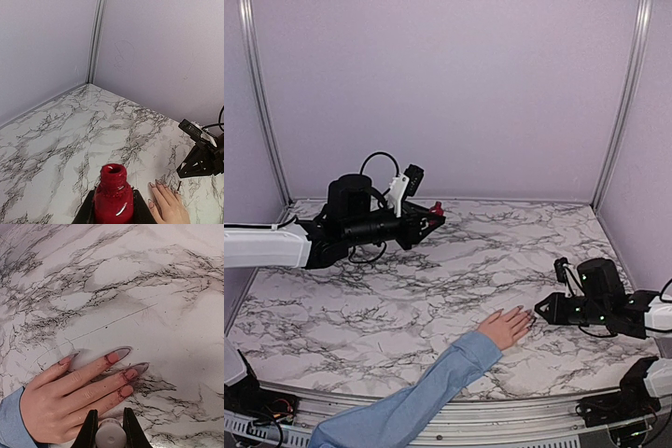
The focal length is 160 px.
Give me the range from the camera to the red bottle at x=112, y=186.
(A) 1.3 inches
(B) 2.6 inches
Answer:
B
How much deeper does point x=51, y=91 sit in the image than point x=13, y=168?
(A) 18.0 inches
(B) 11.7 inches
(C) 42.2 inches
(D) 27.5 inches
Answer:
B
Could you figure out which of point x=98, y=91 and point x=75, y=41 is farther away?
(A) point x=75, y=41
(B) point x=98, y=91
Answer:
B
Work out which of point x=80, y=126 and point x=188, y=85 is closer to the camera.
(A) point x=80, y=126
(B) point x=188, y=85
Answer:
A
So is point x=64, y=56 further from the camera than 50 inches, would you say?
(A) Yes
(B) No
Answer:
B
